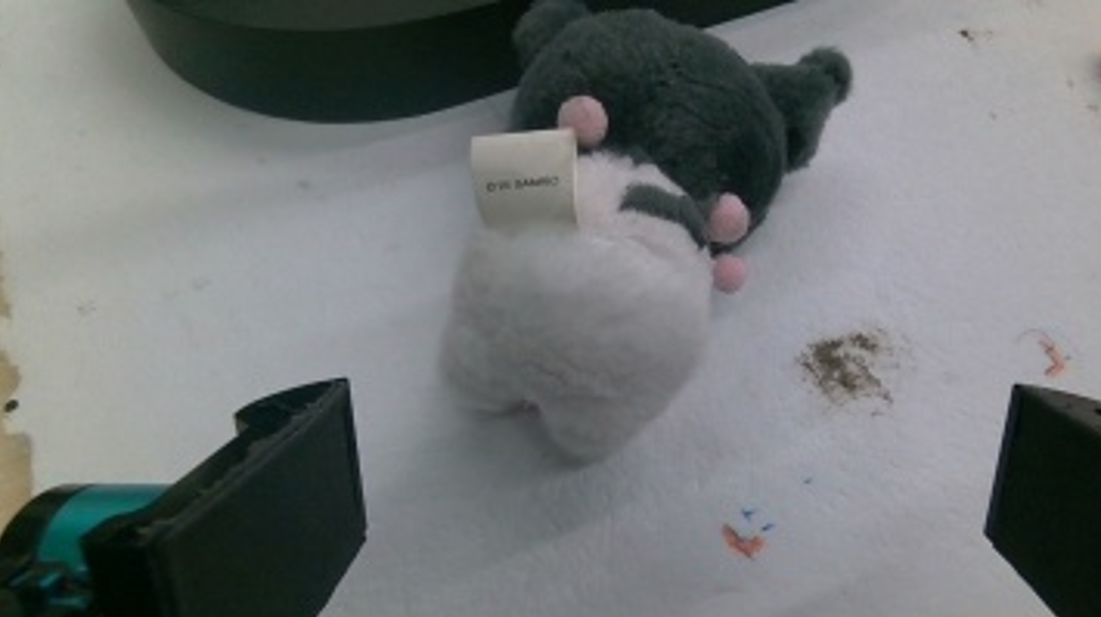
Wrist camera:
- i wonder if the white label is wider than 4 centimeters
- No.
- I want to know how far the grey plush @ column 721, row 116 is from the camera.
- It's roughly 13.8 centimeters from the lens.
